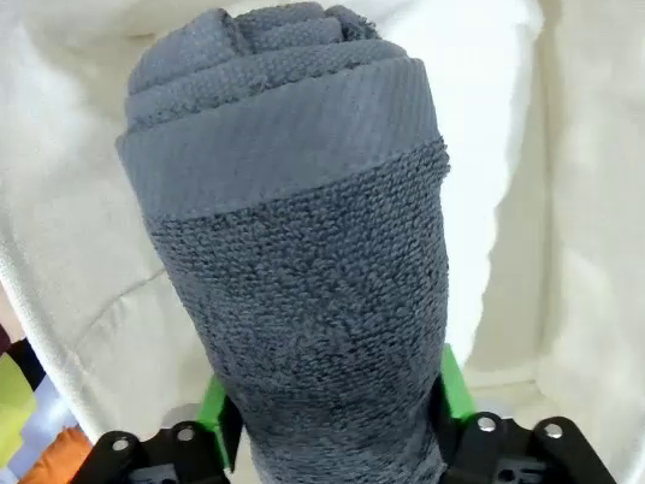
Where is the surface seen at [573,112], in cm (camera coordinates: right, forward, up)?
(11.4, 17.1, 5.9)

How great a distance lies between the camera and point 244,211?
8.1cm

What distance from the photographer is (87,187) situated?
15.7 cm

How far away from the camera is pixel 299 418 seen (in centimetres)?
10.7

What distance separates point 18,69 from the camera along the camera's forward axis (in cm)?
11.7

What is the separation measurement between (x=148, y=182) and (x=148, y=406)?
136 millimetres

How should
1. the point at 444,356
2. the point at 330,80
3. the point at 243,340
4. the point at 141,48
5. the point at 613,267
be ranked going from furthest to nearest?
the point at 141,48 > the point at 613,267 > the point at 444,356 > the point at 243,340 > the point at 330,80

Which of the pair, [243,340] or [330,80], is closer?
[330,80]

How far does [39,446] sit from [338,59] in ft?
6.887

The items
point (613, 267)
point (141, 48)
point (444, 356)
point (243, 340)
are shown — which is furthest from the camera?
point (141, 48)

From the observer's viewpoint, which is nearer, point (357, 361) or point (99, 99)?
point (357, 361)

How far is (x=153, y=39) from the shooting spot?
19.5 centimetres

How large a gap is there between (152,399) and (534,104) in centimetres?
23.2

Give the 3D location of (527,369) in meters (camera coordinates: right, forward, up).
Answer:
(0.136, 0.260, -0.084)

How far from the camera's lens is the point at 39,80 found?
0.417 ft

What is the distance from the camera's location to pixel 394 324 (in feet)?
0.321

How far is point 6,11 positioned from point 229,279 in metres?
0.110

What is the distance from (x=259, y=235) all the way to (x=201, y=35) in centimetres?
4.2

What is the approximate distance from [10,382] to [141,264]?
1.391m

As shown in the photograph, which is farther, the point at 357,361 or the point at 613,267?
the point at 613,267

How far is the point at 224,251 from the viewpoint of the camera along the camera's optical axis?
8.6 cm

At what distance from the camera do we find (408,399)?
10.9cm

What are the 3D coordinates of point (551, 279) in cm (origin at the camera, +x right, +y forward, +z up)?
(13.1, 22.5, -2.1)
